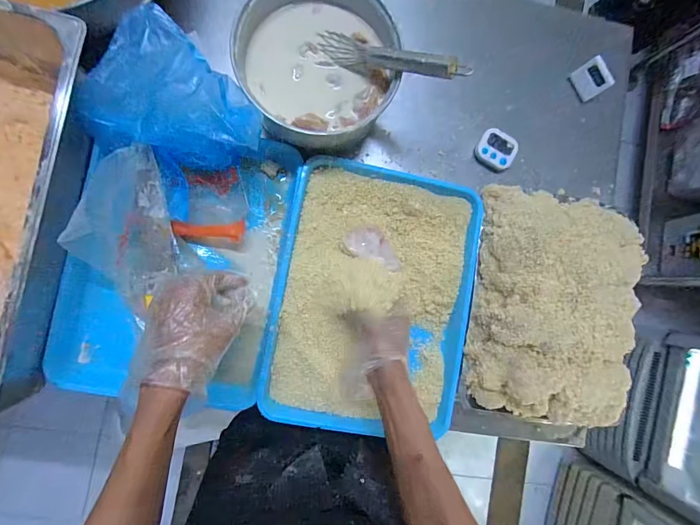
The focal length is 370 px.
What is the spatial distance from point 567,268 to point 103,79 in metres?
0.696

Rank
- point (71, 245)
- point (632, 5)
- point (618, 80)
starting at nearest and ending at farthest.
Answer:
point (71, 245)
point (618, 80)
point (632, 5)

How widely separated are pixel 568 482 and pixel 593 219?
1.326 meters

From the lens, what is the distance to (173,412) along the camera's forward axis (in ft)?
1.162

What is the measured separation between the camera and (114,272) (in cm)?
50.0

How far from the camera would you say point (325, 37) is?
559 millimetres

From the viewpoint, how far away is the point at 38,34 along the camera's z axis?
56.7 centimetres

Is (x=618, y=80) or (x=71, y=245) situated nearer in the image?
(x=71, y=245)

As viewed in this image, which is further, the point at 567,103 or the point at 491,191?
the point at 567,103

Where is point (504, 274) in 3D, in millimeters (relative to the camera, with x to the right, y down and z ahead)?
(233, 19, 552)

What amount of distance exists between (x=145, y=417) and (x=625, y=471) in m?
1.580

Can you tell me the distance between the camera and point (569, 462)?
4.683ft

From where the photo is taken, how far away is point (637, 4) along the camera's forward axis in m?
1.664

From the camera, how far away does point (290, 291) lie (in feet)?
1.829

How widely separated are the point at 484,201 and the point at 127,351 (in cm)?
63.9

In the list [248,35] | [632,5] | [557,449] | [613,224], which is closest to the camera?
[248,35]

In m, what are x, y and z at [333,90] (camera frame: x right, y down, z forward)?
(-0.025, -0.261, 0.554)

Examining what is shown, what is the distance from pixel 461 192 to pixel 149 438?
540mm

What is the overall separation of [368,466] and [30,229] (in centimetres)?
51.3

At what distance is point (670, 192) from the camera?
1.446 metres

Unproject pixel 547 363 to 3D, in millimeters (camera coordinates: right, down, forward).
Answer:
(293, 149, 543)

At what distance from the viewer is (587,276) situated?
556mm

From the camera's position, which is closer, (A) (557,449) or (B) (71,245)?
(B) (71,245)
